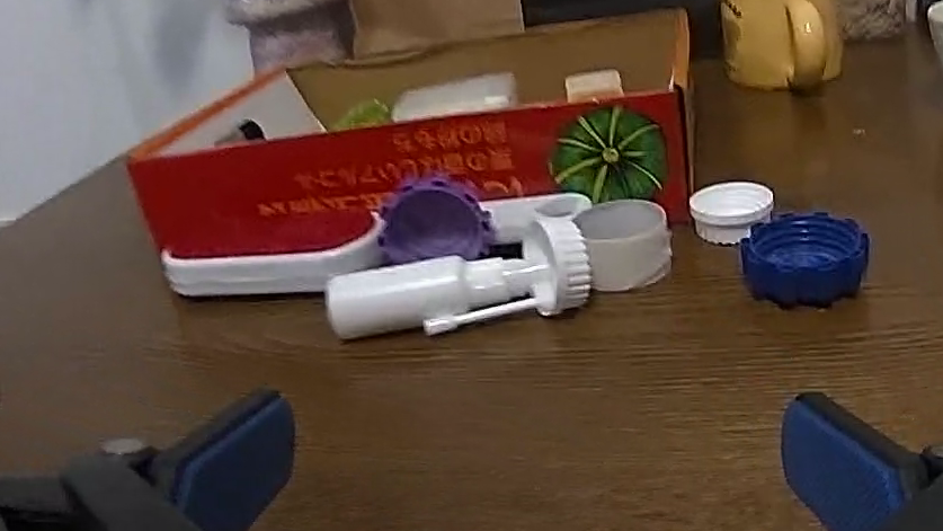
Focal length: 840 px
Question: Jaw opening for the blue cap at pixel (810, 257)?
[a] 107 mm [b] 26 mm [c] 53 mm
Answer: c

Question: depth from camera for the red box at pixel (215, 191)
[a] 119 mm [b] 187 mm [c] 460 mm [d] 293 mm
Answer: c

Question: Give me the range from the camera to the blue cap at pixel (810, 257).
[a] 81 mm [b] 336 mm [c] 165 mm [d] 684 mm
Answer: b

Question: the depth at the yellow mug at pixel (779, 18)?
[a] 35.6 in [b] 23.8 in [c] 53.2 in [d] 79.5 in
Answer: b

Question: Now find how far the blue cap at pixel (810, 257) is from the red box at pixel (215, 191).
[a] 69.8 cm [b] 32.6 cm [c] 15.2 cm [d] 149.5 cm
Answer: b

